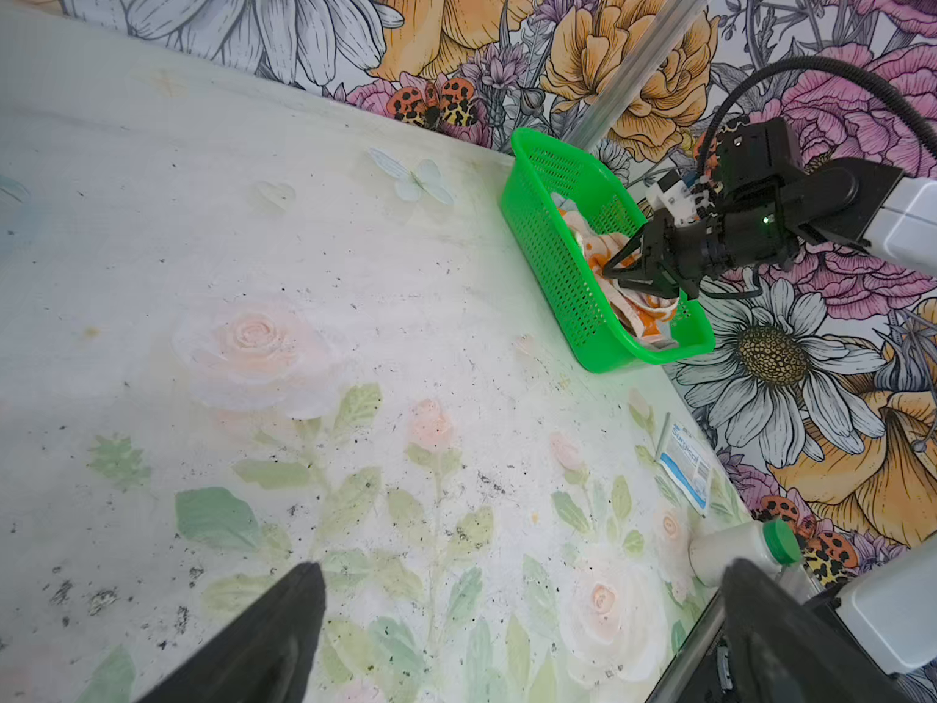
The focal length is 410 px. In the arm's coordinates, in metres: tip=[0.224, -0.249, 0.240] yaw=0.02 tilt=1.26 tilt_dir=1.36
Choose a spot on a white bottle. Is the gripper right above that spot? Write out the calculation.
White bottle: at (762, 543)
Spot straight below the gripper: (290, 686)
Error right in the picture ≈ 0.400 m
Error up in the picture ≈ 0.119 m
Picture right, in the arm's axes = (cos(yaw), sin(yaw)) = (cos(0.02), sin(0.02)) = (1.000, 0.020)
Picture up, in the arm's axes = (-sin(yaw), cos(yaw)) = (-0.020, 1.000)
Move = error right × picture right + error up × picture up = 0.400 × (1.000, 0.020) + 0.119 × (-0.020, 1.000) = (0.398, 0.127) m
Target = tip + move = (0.224, -0.249) + (0.398, 0.127) = (0.622, -0.122) m
Length of the move = √(0.398² + 0.127²) = 0.418 m
Lined up (within 0.02 m)? 0.418 ≥ 0.02, so no
